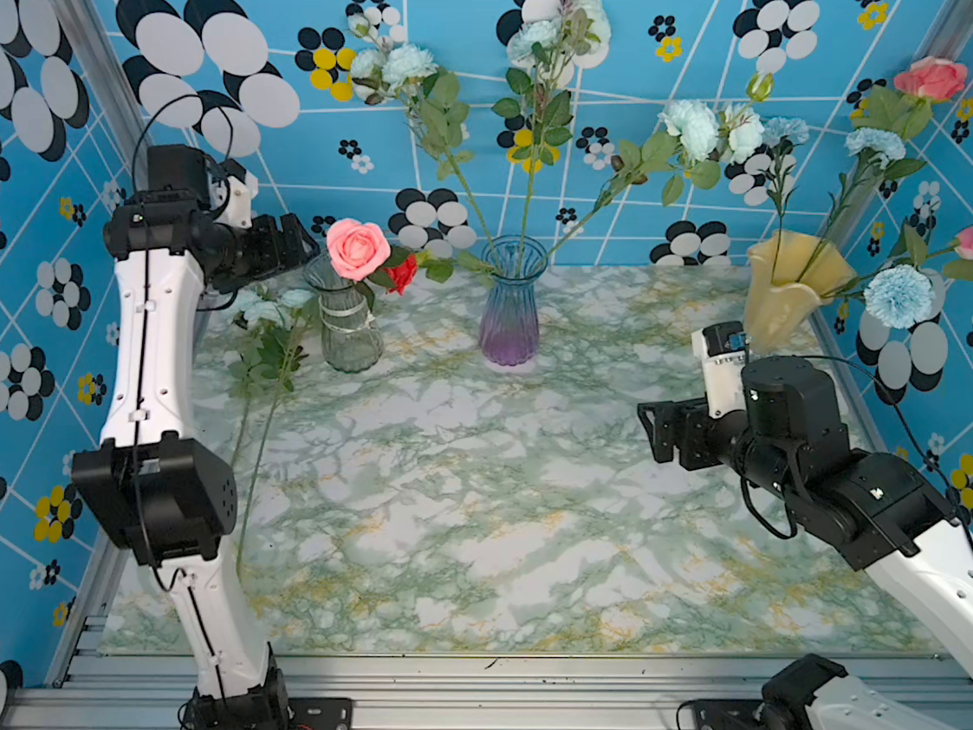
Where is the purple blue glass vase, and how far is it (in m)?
(511, 319), 1.077 m
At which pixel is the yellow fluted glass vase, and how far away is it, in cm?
(788, 275), 100.1 cm
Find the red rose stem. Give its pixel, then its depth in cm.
(443, 269), 88.4 cm
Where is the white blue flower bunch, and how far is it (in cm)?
(693, 140), 75.2 cm
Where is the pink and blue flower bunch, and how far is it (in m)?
(897, 274), 0.743 m
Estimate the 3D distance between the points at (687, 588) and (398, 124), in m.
0.756
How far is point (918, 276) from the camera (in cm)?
74.1
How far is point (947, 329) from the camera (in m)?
0.921
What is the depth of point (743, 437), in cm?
59.8
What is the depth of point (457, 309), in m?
1.192
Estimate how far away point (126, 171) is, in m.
1.027
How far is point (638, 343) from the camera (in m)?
1.138
